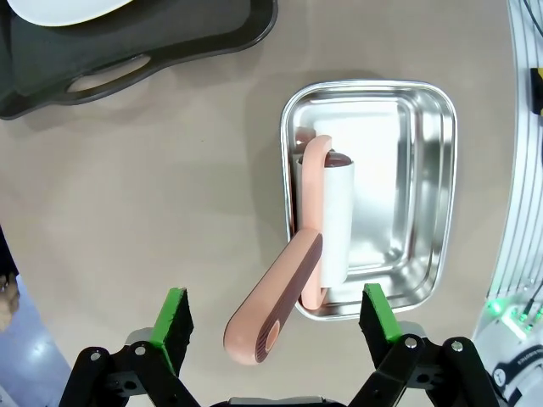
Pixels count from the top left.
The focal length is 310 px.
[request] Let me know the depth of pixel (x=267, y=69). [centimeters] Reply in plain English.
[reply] I'd say 22.7 centimeters.
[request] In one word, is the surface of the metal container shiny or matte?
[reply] Shiny
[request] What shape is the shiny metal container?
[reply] It is a rectangle with rounded corners.
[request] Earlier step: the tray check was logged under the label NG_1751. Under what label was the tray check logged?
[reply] NG_1751
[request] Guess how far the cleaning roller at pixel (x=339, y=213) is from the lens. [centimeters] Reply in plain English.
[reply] Approximately 21.9 centimeters.
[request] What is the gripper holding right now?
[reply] Nothing
